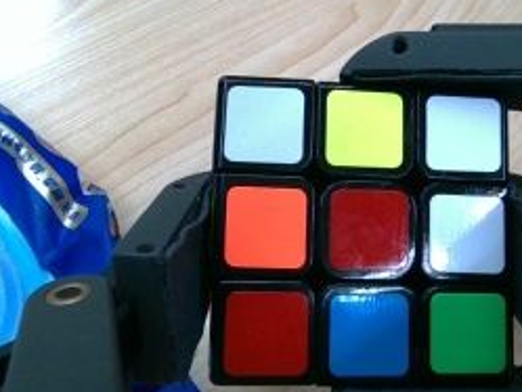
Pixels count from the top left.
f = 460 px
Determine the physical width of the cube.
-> 1.6 cm
